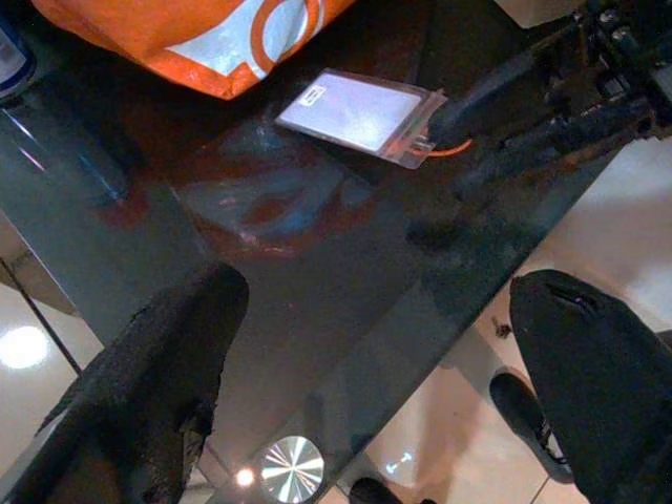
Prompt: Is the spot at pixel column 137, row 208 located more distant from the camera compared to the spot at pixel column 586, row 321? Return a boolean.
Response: True

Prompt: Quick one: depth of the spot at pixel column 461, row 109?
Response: 23.6cm

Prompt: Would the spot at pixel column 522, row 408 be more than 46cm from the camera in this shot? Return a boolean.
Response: True

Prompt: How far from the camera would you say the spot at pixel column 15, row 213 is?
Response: 29.5cm

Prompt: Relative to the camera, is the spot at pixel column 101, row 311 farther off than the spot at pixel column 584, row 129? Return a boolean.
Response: True

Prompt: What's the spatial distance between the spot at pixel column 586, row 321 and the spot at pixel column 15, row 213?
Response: 34.9cm

